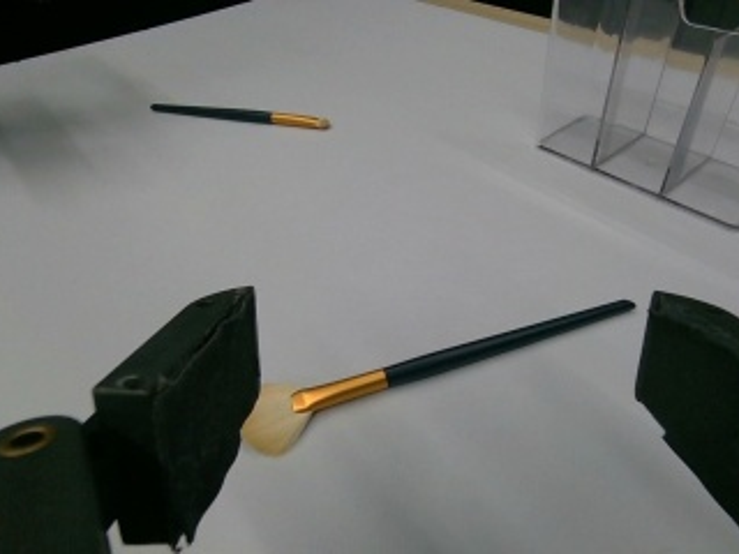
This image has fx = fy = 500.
Question: Any organizer in view?
Answer: Yes.

Question: Check whether the camera can see a fluffy-tipped brush.
Answer: Yes.

